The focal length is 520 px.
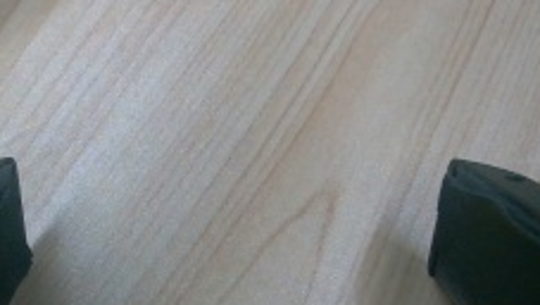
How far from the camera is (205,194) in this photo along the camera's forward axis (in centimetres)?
10.6

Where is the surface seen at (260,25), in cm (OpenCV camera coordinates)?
(-0.3, -3.1, 13.2)

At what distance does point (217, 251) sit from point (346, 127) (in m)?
0.041

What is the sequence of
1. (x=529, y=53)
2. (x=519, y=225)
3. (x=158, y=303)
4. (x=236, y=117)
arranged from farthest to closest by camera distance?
(x=529, y=53) > (x=236, y=117) > (x=158, y=303) > (x=519, y=225)

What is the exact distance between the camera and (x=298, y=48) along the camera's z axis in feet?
0.424

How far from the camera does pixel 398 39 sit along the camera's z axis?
135 millimetres

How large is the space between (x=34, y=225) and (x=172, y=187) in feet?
0.096

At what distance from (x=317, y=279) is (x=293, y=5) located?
0.071 metres

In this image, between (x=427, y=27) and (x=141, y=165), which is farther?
(x=427, y=27)

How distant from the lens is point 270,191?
109 millimetres

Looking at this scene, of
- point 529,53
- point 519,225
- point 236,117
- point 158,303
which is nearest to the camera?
point 519,225

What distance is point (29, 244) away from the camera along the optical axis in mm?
96

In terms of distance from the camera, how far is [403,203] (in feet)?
0.367

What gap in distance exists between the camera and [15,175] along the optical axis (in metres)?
0.082

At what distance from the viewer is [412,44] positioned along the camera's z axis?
0.442 feet

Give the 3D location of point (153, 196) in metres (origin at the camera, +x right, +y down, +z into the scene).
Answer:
(-0.024, 0.009, 0.104)

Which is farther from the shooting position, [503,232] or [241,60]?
[241,60]

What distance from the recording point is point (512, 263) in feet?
0.239

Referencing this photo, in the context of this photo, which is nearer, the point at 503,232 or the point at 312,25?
the point at 503,232

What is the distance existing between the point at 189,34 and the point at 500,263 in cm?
8.5

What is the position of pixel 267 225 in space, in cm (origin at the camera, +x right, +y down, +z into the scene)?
(-0.1, 1.5, 10.5)

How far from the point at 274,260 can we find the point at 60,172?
0.048m
